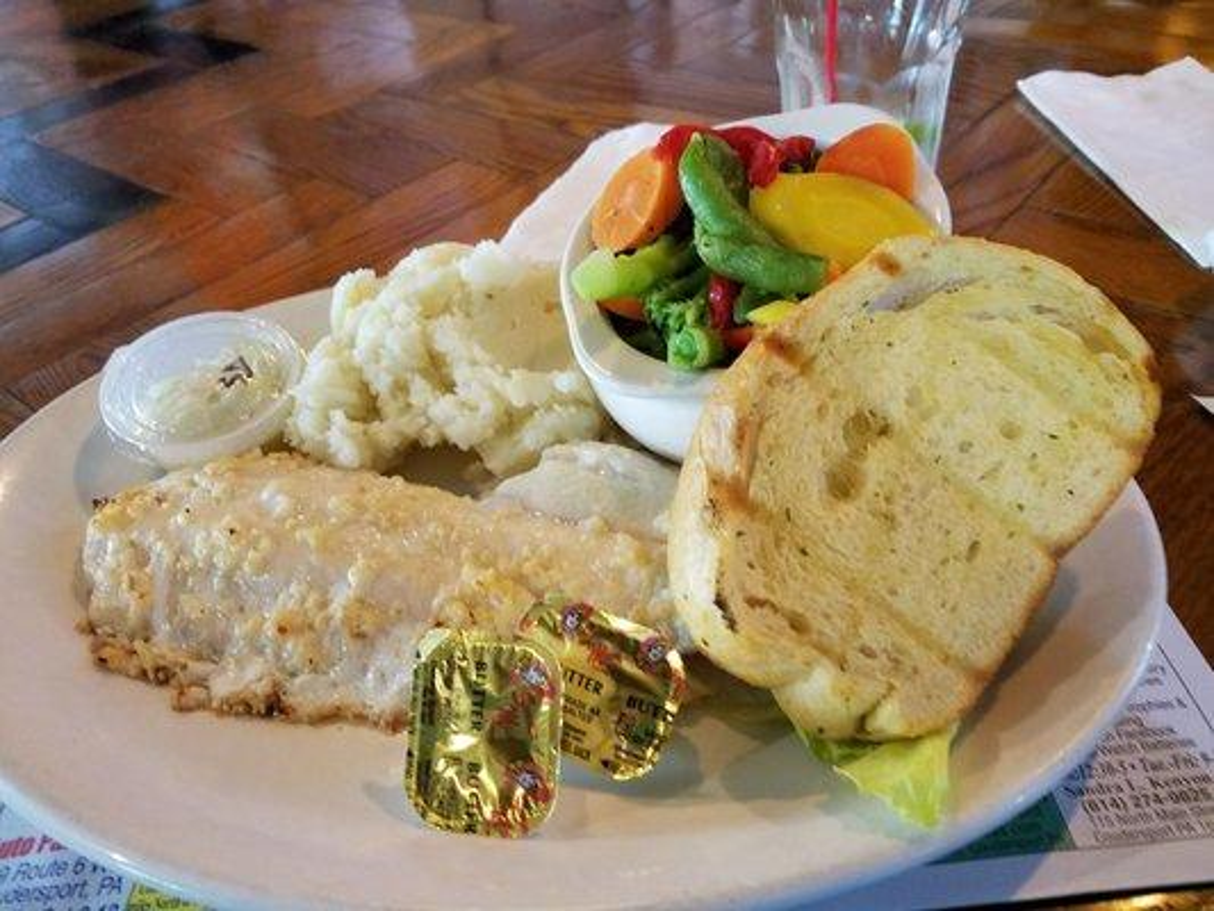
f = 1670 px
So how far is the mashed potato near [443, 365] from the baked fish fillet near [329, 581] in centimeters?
9.7 centimeters.
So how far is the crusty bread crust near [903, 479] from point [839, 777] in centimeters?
7.3 centimeters.
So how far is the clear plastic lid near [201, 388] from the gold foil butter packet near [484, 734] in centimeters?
16.8 centimeters.
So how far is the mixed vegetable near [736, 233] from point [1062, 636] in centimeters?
13.4 centimeters.
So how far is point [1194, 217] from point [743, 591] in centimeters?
27.7 centimeters.
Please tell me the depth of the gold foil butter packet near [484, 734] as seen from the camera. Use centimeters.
37.4 centimeters.
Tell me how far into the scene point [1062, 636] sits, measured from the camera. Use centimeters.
39.1 centimeters.
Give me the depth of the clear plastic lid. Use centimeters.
48.9 centimeters.
